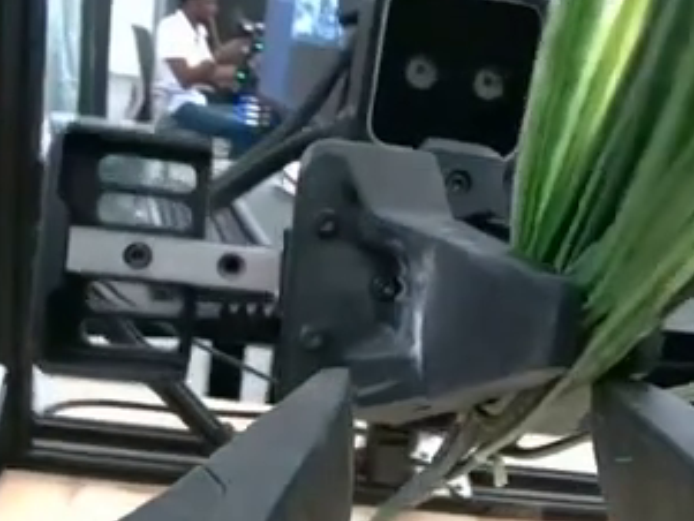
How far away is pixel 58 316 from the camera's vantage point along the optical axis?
0.17 metres

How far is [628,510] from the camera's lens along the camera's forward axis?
8.9 centimetres

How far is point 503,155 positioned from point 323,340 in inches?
3.03

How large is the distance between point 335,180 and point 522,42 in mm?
73

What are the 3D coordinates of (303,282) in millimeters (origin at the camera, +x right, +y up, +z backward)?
(-9, -5, -165)

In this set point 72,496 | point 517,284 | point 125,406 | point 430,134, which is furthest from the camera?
point 125,406

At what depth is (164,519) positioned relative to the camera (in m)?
0.06

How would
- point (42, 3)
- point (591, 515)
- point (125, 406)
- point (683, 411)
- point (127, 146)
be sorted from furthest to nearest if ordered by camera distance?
point (125, 406)
point (591, 515)
point (42, 3)
point (127, 146)
point (683, 411)

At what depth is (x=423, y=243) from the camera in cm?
14.4

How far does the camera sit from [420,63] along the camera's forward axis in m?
0.20

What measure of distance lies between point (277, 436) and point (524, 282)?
0.05 metres

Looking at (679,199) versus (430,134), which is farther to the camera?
(430,134)

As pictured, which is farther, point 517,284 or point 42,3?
point 42,3

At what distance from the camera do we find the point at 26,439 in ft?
2.44

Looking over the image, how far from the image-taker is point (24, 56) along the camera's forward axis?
2.097 feet

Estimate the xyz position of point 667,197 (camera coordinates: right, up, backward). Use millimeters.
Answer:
(40, 8, -91)

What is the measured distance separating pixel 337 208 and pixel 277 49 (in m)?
1.62

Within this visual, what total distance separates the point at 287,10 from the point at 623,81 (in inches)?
65.21

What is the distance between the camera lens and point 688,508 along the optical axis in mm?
73

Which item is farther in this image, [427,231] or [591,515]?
[591,515]

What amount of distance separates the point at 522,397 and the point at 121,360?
0.11 m

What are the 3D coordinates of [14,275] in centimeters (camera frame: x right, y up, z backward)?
(-28.8, -1.4, -67.5)

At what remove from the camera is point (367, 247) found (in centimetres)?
16.2
